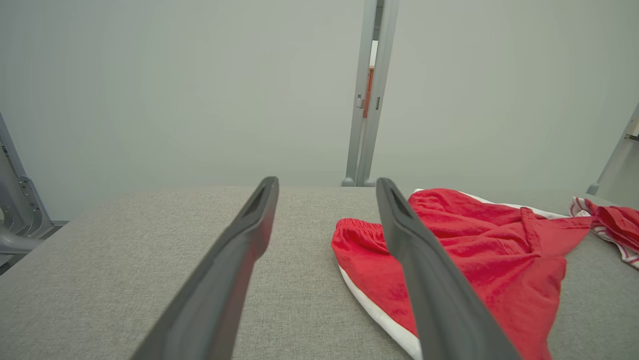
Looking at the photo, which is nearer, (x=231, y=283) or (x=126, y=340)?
(x=231, y=283)

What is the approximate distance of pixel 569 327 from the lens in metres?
0.22

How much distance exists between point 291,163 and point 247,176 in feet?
0.47

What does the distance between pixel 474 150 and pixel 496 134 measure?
0.273 feet

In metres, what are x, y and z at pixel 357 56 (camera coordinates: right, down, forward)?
(0.105, -0.309, 0.649)

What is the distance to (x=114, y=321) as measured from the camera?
0.692 feet

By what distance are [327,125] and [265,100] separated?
19.0cm

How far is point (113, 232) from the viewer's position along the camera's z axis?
0.32 metres

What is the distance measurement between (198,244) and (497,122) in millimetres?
879

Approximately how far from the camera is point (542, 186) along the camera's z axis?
87.8cm

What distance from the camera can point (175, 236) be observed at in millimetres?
313

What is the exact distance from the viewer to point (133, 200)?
0.40m

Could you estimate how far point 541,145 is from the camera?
31.62 inches

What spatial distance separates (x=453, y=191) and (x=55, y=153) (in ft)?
3.39

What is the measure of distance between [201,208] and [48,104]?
64.8cm

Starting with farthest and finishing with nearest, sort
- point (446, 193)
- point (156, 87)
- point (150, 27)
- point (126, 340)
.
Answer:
1. point (156, 87)
2. point (150, 27)
3. point (446, 193)
4. point (126, 340)

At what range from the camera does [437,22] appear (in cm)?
62.0

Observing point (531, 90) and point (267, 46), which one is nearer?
point (267, 46)

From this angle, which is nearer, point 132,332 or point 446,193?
point 132,332

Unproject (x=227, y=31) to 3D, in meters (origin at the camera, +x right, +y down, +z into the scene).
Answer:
(-0.224, -0.348, 0.596)

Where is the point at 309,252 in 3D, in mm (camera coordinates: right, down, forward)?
(-11, 98, 296)

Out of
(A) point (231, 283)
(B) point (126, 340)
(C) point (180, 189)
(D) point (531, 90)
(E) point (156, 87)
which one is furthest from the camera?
(D) point (531, 90)

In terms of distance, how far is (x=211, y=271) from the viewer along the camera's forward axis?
62 millimetres
